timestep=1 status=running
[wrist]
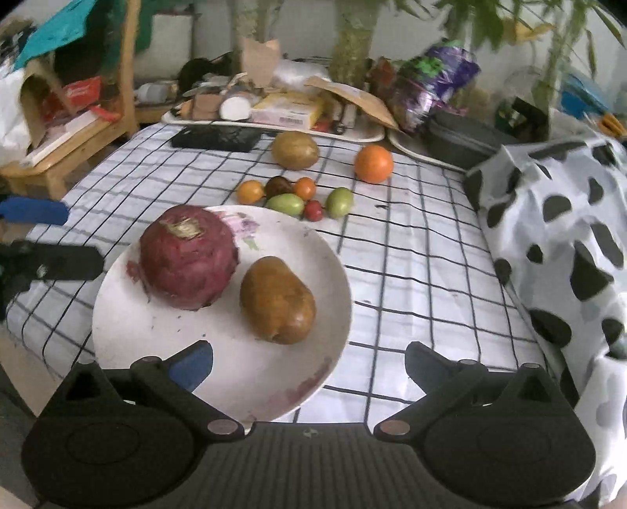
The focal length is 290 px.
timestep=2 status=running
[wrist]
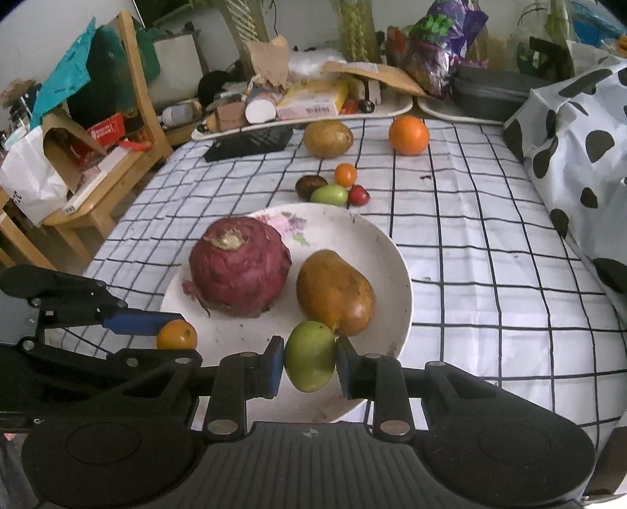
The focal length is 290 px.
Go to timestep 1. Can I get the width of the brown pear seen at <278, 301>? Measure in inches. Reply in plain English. It measures about 2.5 inches.
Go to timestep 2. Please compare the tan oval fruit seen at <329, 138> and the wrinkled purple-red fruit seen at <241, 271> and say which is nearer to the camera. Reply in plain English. The wrinkled purple-red fruit is nearer the lens.
